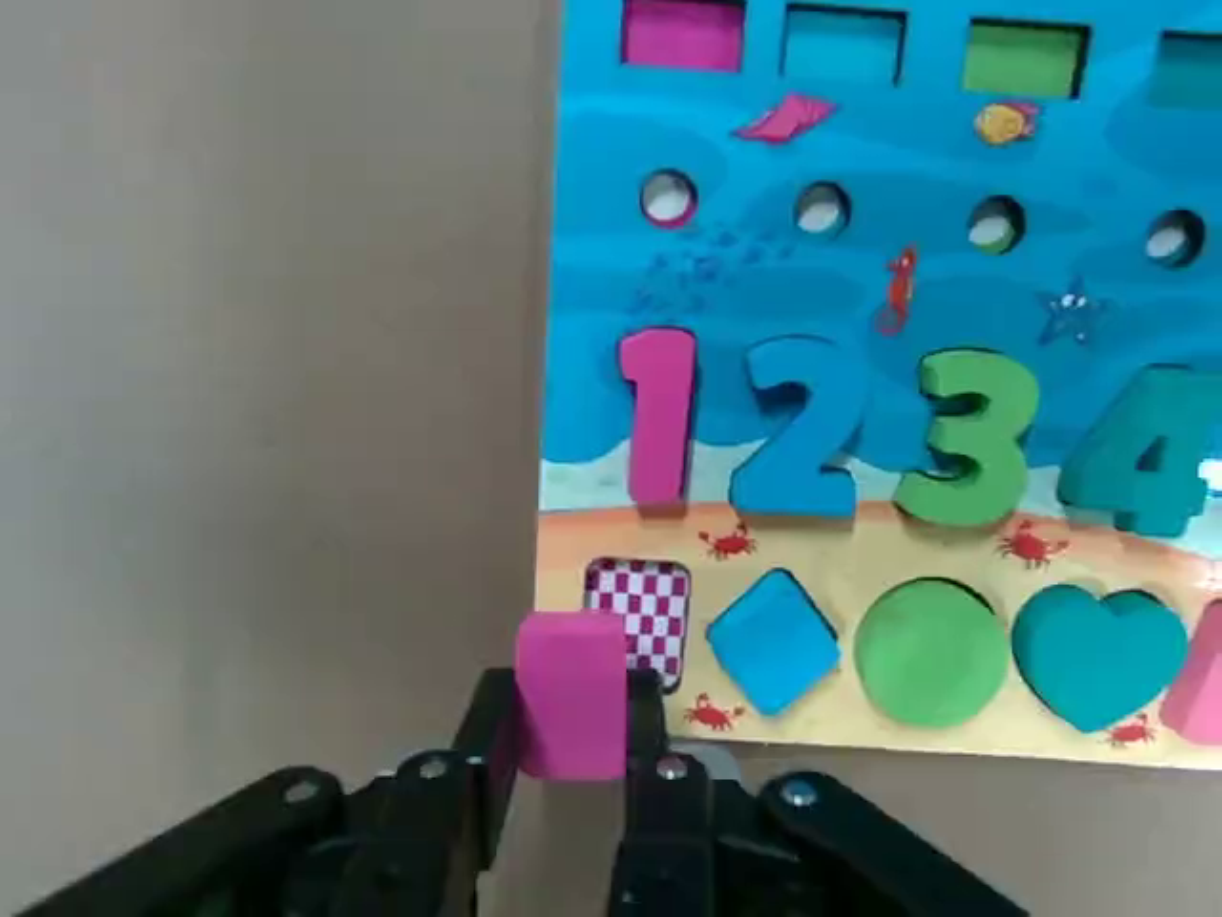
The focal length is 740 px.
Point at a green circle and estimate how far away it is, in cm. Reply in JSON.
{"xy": [930, 650], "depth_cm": 16.6}
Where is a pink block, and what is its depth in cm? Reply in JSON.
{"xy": [569, 654], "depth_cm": 14.4}
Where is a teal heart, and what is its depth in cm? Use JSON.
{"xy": [1096, 658], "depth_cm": 16.6}
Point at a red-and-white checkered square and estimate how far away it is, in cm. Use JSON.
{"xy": [642, 591], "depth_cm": 16.8}
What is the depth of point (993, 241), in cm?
15.5
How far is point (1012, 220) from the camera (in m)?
0.154
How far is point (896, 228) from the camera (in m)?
0.153
